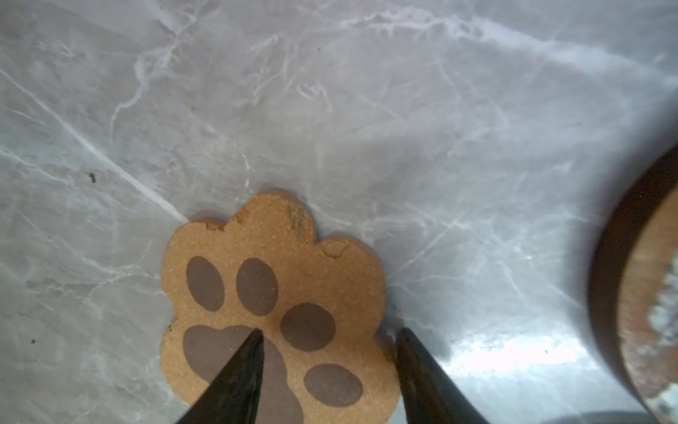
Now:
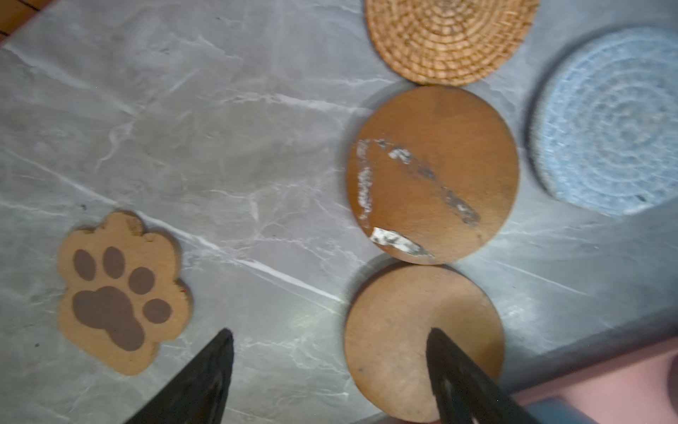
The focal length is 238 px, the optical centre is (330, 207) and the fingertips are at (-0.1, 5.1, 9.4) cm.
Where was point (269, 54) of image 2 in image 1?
out of view
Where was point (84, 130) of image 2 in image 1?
[99, 51]
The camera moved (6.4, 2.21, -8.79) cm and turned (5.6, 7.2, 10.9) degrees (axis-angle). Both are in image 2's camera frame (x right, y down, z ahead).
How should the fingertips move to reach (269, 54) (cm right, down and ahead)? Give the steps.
Same point in image 1: out of view, so can't triangulate
Estimated depth ≈ 17.0 cm
Right of the camera ≈ -4.4 cm
Down from the camera ≈ -10.2 cm
Offset = (right, down, depth) - fingertips = (-4.4, -10.2, 17.0) - (-0.1, 5.1, 9.4) = (-4.3, -15.3, 7.6) cm
Between the fingers? no
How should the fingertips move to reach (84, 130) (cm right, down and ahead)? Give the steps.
Same point in image 1: (99, 51)
Lens distortion: small
With the camera's turn undone = (99, 51) rotated by (-5.6, -7.2, -10.9) degrees = (20, 114)
Shift in x = 20 - 84 = -64 px
Pixels from centre = 20 - 330 = -310 px
Depth = (focal length * move right - pixels from centre * move ahead) / shift = (238 * 6.4 - (-310) * (-8.79)) / (-64) = (1523.2 - 2724.9) / (-64) = -1201.7 / (-64) = 18.8 cm
Right of the camera ≈ -19.4 cm
Down from the camera ≈ -5.7 cm
Offset = (right, down, depth) - fingertips = (-19.4, -5.7, 18.8) - (-0.1, 5.1, 9.4) = (-19.3, -10.8, 9.4) cm
Between the fingers? no
